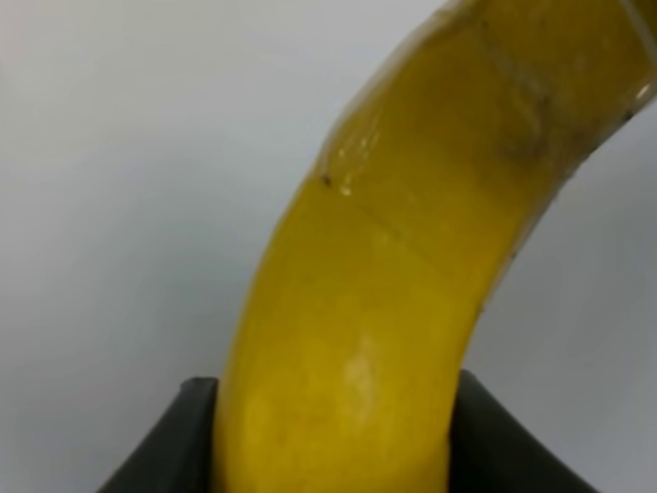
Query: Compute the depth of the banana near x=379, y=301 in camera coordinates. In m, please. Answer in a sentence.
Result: The distance from the camera to the banana near x=379, y=301 is 0.086m.
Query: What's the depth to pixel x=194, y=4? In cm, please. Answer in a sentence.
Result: Along the camera's viewing axis, pixel x=194, y=4 is 33.5cm out.
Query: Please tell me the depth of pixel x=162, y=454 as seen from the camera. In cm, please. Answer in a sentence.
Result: Along the camera's viewing axis, pixel x=162, y=454 is 9.2cm out.
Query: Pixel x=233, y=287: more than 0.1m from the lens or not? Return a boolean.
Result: True
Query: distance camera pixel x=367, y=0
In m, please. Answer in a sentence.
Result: Pixel x=367, y=0 appears at a camera distance of 0.328m.
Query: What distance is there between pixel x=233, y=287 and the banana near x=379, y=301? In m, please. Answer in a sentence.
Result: The Euclidean distance from pixel x=233, y=287 to the banana near x=379, y=301 measures 0.245m.
